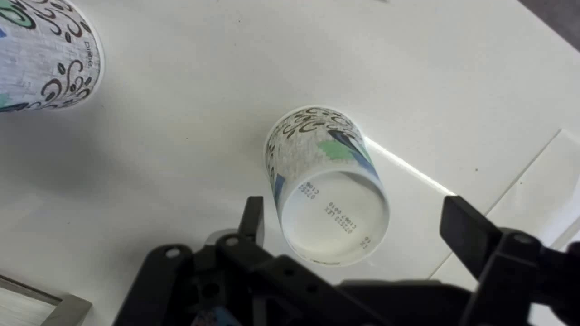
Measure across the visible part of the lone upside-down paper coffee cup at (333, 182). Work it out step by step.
Actual span ~ 5.9 cm
Edges: (275, 204), (375, 168)
Span in pixels = sqrt((375 - 275)**2 + (204 - 168)**2) = 106 px
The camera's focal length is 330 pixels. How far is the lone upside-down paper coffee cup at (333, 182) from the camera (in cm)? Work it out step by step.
Depth = focal length * actual span / span in pixels = 330 * 5.9 / 106 = 18.4 cm
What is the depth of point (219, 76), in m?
0.263
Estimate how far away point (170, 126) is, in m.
0.277
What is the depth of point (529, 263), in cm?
9.5
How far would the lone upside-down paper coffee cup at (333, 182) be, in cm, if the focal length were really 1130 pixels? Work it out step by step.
Depth = focal length * actual span / span in pixels = 1130 * 5.9 / 106 = 62.9 cm
